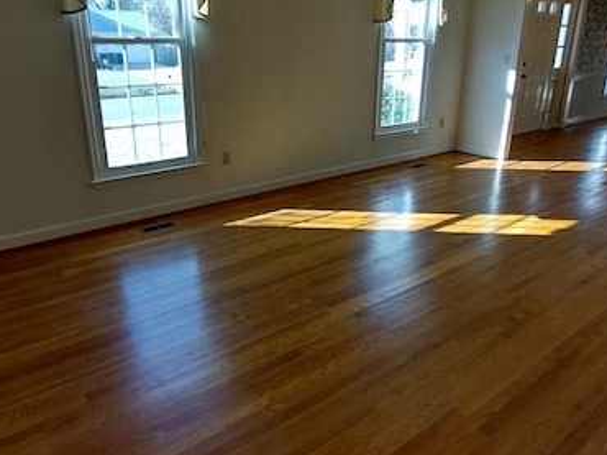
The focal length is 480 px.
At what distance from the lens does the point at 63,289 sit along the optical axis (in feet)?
9.08

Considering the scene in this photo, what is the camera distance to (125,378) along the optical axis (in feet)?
6.80

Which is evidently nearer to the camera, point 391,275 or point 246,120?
point 391,275

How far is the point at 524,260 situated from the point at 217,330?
80.5 inches

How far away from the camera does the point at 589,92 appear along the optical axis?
8.14m

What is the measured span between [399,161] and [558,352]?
3614 millimetres

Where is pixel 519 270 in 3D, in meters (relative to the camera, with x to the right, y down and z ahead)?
(1.34, 0.26, 3.07)

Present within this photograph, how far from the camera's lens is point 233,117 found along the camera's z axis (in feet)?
13.4

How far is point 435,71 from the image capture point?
222 inches

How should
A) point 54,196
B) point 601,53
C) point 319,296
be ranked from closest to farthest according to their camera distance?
point 319,296 < point 54,196 < point 601,53

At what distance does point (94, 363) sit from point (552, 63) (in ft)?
24.7

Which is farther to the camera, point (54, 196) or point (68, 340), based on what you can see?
point (54, 196)

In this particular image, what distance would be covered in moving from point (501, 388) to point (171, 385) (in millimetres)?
1365

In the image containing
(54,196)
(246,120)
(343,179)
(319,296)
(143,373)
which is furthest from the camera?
(343,179)

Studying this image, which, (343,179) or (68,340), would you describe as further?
(343,179)

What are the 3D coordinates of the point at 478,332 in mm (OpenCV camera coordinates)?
(850, 508, 2427)

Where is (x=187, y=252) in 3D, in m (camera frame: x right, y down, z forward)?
(-0.79, 0.16, 3.28)

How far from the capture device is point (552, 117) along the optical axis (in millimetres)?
7724

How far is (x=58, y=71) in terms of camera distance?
312 centimetres

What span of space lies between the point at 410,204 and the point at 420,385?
2416 mm

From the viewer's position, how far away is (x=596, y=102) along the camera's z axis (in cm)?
838

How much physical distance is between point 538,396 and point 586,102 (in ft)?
25.4

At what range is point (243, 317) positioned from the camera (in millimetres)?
2524
